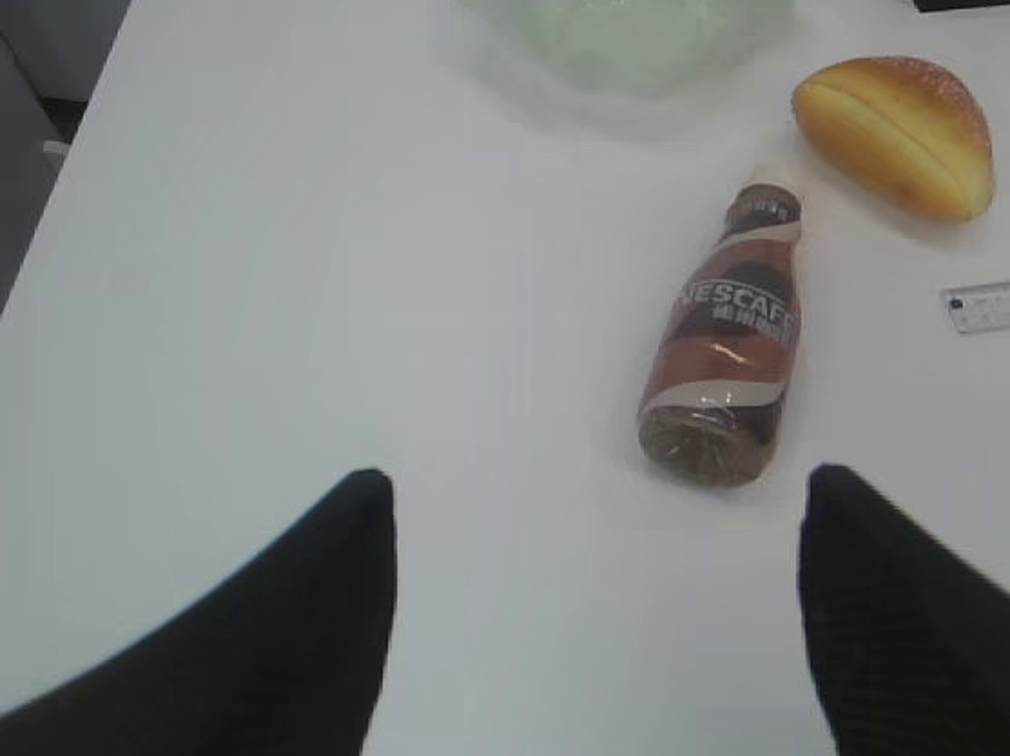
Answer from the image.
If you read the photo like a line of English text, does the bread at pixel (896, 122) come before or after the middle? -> after
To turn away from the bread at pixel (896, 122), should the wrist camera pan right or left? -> left
